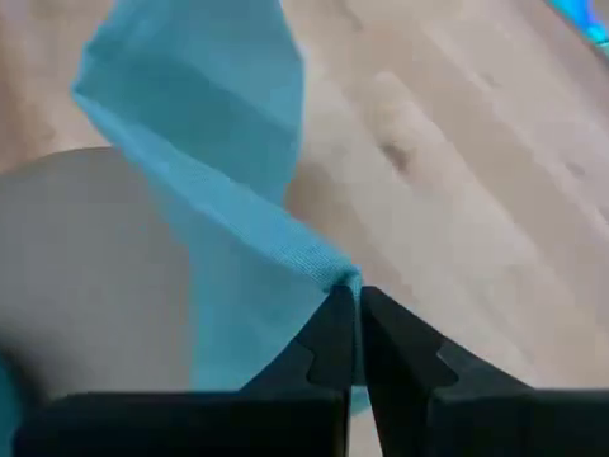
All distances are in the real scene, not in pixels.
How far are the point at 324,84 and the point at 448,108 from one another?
101 mm

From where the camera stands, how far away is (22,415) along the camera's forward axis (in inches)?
10.89

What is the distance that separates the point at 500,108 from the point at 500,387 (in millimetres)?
304

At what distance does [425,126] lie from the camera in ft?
1.029

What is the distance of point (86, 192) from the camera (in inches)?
13.35

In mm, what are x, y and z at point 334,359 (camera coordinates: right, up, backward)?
(5, -21, -66)

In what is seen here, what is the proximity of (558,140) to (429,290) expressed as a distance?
14.8 centimetres

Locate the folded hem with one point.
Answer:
(330, 274)

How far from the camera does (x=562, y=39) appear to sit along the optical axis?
320 millimetres

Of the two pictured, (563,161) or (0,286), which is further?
(0,286)

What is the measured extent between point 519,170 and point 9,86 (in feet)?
1.487

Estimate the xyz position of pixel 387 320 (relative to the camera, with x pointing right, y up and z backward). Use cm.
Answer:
(1.7, -1.9, -8.2)

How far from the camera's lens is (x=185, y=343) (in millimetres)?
287

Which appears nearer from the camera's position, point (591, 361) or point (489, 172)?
point (591, 361)

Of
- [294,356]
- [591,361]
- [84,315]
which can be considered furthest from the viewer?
[84,315]

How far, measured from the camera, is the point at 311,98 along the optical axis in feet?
1.104

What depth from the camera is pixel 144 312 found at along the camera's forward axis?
299mm

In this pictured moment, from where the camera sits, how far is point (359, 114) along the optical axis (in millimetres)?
325
